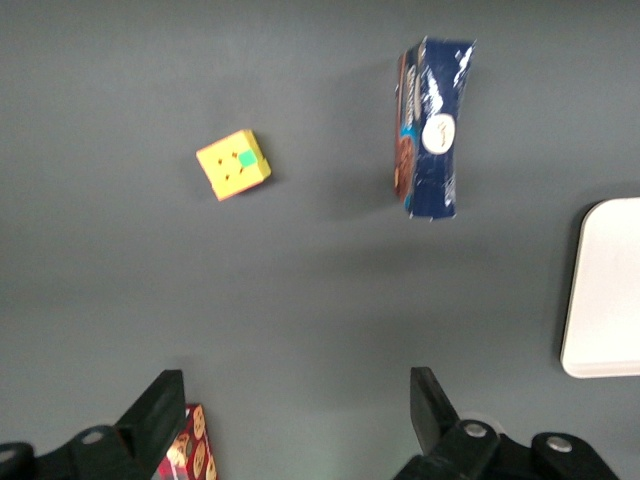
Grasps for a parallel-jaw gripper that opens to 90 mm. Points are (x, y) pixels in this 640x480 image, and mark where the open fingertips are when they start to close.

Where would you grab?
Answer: [[396, 135], [459, 140]]

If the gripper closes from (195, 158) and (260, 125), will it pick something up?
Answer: Yes

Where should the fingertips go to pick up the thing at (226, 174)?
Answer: [[210, 185], [262, 132]]

